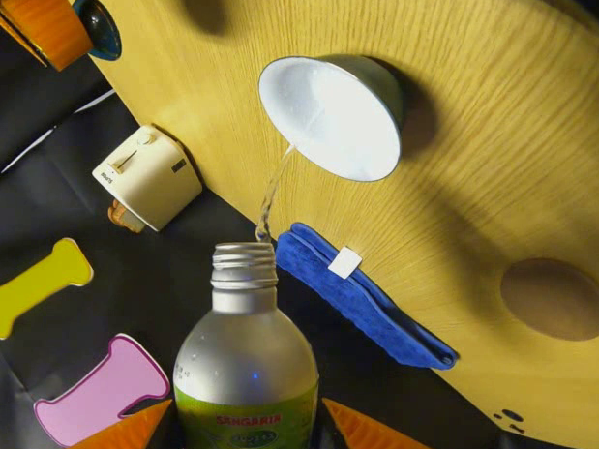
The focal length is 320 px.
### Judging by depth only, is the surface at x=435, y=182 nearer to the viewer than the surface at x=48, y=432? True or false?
True

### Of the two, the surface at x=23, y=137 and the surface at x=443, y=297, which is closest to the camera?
The surface at x=443, y=297

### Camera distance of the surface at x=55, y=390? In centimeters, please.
Approximately 34.3 centimetres

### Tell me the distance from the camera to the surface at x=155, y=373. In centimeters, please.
Approximately 39.7 centimetres

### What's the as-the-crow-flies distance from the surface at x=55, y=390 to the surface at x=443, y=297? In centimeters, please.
Approximately 63.0 centimetres

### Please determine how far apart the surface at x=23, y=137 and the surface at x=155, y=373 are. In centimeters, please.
Approximately 74.0 centimetres

